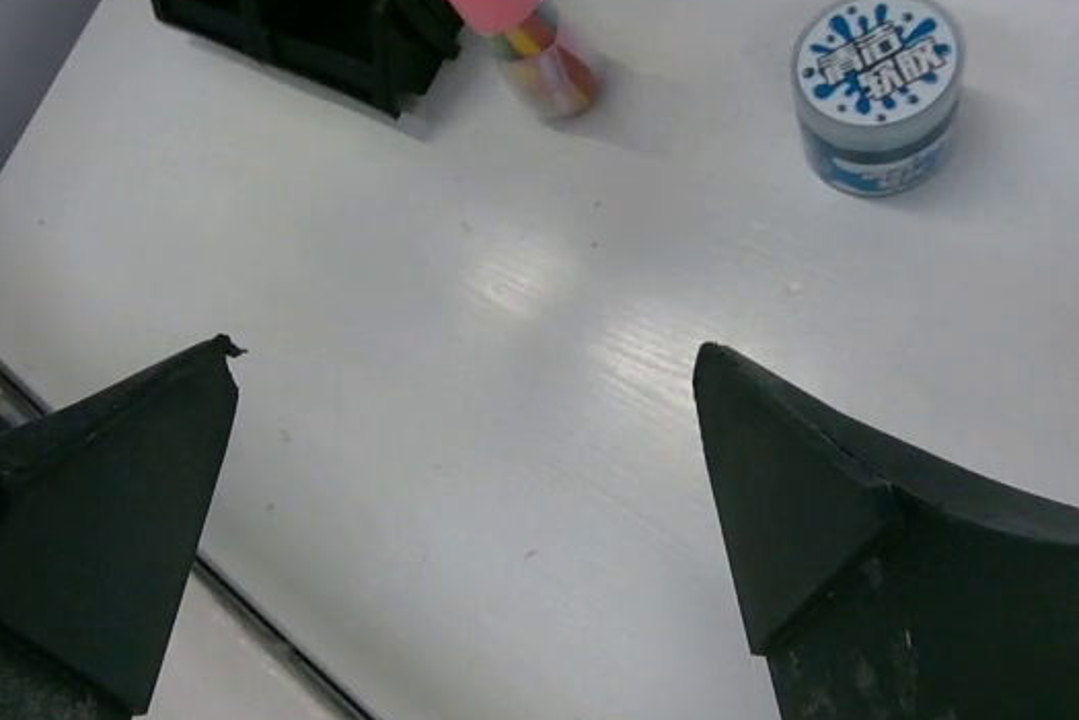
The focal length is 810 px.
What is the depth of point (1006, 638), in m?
0.059
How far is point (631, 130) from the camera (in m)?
0.431
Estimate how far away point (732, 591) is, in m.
0.345
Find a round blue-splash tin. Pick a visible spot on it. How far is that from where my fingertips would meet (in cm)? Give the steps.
Where the fingertips would meet: pixel (461, 363), depth ≈ 14.9 cm
Round blue-splash tin: pixel (878, 60), depth ≈ 31.7 cm
Forward = object depth − fingertip depth = 31.7 − 14.9 = 16.8 cm
Right of the fingertips ≈ 15.9 cm
Down from the fingertips ≈ -9.8 cm
Total distance = √(forward² + right² + down²) = √(16.8² + 15.9² + (-9.8)²) = 25.1 cm
